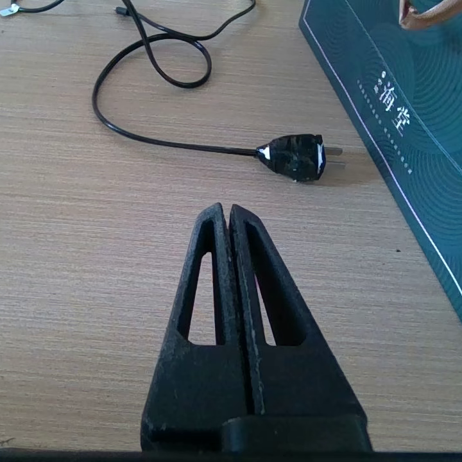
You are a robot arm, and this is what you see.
<question>Measure the width of the chunky black plug located at column 291, row 154 from the image. Report lengths in centimetres. Roughly is fine.</question>
<answer>3 cm.</answer>
<question>From the image, estimate how long the chunky black plug located at column 291, row 154 really is. Report lengths in centimetres. Roughly is fine.</question>
<answer>4 cm.</answer>
